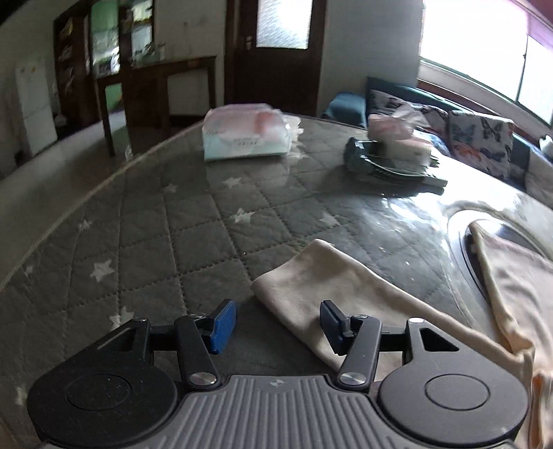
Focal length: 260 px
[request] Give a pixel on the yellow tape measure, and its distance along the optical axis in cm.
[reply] not in this picture
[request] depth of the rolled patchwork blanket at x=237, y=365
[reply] rolled patchwork blanket not visible
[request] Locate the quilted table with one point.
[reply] x=173, y=221
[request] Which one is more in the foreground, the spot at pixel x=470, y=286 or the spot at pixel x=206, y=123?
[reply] the spot at pixel x=470, y=286
